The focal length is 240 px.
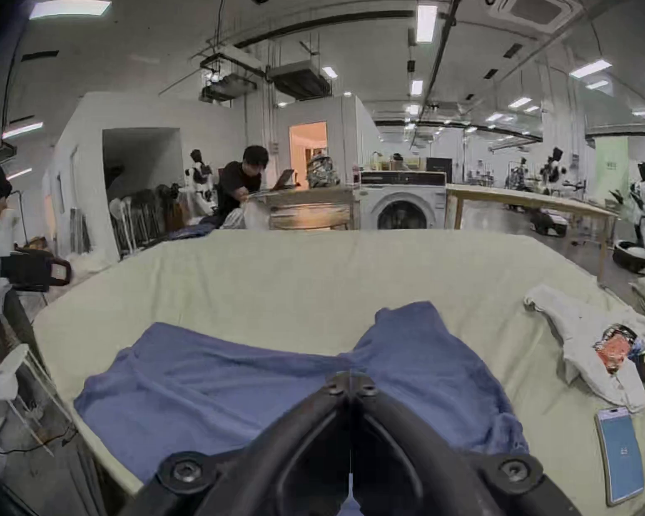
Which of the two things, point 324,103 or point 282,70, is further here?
point 324,103

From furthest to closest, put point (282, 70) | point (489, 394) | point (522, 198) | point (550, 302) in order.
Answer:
point (282, 70)
point (522, 198)
point (550, 302)
point (489, 394)

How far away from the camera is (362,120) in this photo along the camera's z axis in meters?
6.332

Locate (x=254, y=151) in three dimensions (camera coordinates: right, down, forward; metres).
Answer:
(-0.571, -0.873, 1.790)

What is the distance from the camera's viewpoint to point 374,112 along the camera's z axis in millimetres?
7375

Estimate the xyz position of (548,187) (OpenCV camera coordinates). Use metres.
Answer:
(3.851, -1.316, 2.700)

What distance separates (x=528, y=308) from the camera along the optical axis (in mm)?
367

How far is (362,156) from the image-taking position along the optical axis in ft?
21.485

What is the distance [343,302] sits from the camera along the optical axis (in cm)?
50.4

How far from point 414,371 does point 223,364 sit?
307 millimetres

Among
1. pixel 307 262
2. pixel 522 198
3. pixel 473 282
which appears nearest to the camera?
pixel 473 282

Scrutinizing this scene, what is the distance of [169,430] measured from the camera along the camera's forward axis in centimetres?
22.4

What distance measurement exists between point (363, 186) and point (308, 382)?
144.4 cm

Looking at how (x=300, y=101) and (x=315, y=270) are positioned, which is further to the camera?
(x=300, y=101)

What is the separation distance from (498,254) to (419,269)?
0.345 meters

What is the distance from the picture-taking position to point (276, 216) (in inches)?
80.70

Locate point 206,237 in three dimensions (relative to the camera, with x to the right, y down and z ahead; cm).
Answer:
(-63.4, -11.5, 120.0)

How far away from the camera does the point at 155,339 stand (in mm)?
414

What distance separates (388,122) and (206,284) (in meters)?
8.732

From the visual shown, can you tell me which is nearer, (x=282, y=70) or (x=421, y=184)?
(x=421, y=184)

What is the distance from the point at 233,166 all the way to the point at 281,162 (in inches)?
207.58

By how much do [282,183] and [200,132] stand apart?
4505 millimetres

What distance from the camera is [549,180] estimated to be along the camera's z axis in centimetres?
266.1
